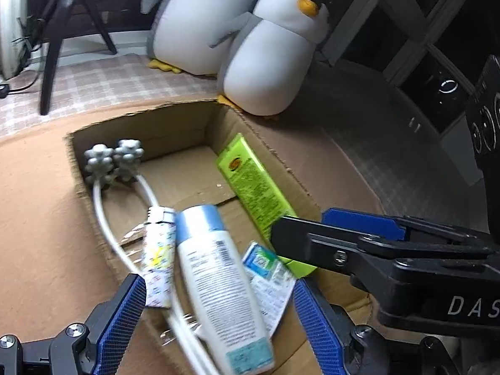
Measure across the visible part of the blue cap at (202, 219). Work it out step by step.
Physical size ≈ 4.3 cm
Opposite edges: (176, 228), (219, 215)
Size in the image = √((219 − 176)² + (228 − 215)²) = 45 px
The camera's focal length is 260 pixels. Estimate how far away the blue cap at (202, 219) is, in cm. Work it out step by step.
Distance from the camera = focal length × physical size / size in the image = 260 × 4.3 / 45 = 24.8 cm
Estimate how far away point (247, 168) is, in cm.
28.7
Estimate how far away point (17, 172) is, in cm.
22.6
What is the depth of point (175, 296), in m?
0.205
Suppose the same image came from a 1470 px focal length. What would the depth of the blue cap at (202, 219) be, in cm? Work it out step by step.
Distance from the camera = focal length × physical size / size in the image = 1470 × 4.3 / 45 = 140.5 cm
